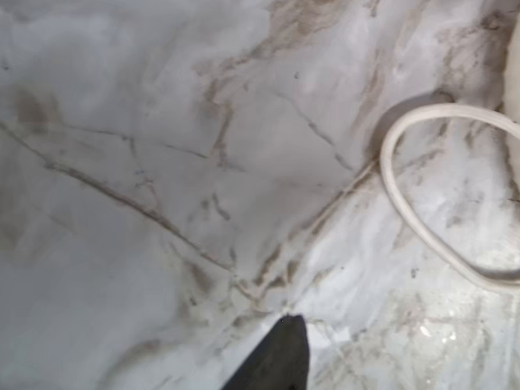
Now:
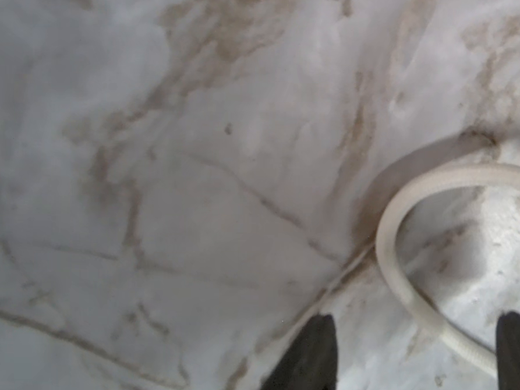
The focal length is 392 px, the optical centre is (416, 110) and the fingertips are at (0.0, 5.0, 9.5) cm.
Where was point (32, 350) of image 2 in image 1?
[125, 225]
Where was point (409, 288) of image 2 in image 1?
[398, 193]
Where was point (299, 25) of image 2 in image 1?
[346, 19]
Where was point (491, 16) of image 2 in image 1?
[451, 26]
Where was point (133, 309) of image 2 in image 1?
[208, 197]
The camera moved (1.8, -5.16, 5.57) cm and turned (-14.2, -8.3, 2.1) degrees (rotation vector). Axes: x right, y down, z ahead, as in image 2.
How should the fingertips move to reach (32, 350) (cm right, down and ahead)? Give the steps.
Same point in image 1: (125, 225)
Lens distortion: small
Corrected for the turn = (125, 225) rotated by (14.2, 8.3, -2.1) degrees = (216, 127)
Parallax in y = 127 - 350 = -223 px
Pixels from centre = 127 - 110 = 17 px
Depth = (focal length * move down - pixels from centre * move ahead) / parallax = (392 * (-5.16) - 17 * 5.57) / (-223) = (-2022.72 - 94.69) / (-223) = -2117.41 / (-223) = 9.5 cm
Right of the camera ≈ -9.3 cm
Down from the camera ≈ 5.4 cm
Offset = (right, down, depth) - fingertips = (-9.3, 5.4, 9.5) - (0.0, 5.0, 9.5) = (-9.3, 0.4, 0.0) cm
Between the fingers? no
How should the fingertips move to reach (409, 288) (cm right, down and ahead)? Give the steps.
Same point in image 1: (398, 193)
Lens distortion: small
Corrected for the turn = (398, 193) rotated by (14.2, 8.3, -2.1) degrees = (456, 94)
Parallax in y = 94 - 288 = -194 px
Pixels from centre = 94 - 110 = -16 px
Depth = (focal length * move down - pixels from centre * move ahead) / parallax = (392 * (-5.16) - (-16) * 5.57) / (-194) = (-2022.72 - (-89.12)) / (-194) = -1933.6 / (-194) = 10.0 cm
Right of the camera ≈ -0.2 cm
Down from the camera ≈ 4.2 cm
Offset = (right, down, depth) - fingertips = (-0.2, 4.2, 10.0) - (0.0, 5.0, 9.5) = (-0.2, -0.8, 0.5) cm
Between the fingers? maybe
